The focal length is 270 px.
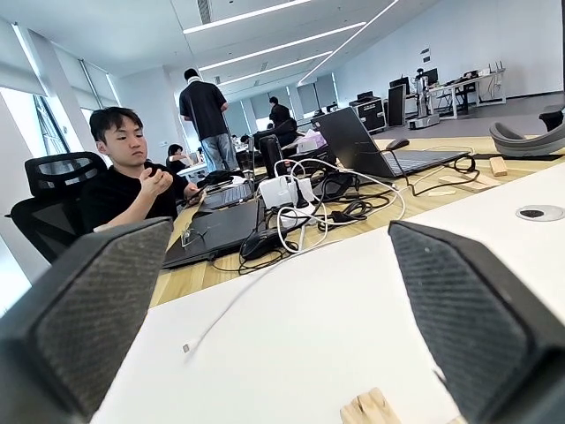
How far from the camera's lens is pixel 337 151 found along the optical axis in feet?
3.302

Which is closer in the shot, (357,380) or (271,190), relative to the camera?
(357,380)

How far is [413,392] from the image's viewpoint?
23.0 cm

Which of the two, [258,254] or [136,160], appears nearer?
[258,254]

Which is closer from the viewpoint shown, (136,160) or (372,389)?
(372,389)

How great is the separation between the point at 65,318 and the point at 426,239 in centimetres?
8.4

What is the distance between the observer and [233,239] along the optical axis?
25.56 inches

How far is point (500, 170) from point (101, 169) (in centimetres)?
140.4

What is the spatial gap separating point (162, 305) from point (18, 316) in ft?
1.687

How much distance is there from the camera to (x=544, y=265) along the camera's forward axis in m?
0.319

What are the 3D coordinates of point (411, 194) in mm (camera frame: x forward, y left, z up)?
(669, -328, 59)

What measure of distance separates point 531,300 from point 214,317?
1.404 feet

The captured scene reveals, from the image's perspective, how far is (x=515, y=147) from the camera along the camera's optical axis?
653mm

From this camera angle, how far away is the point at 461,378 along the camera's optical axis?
60mm

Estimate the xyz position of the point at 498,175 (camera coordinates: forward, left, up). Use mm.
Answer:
(622, -506, 100)

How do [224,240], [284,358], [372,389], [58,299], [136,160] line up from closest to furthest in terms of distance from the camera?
[58,299] < [372,389] < [284,358] < [224,240] < [136,160]

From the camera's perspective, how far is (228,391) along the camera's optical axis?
0.938 feet

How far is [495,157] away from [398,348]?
2.239 feet

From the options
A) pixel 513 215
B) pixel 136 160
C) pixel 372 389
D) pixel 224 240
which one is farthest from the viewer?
pixel 136 160

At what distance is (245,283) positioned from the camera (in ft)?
1.610

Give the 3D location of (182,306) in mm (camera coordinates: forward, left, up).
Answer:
(482, 177, -158)

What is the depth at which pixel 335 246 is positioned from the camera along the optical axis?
530 mm

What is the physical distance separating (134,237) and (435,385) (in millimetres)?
272
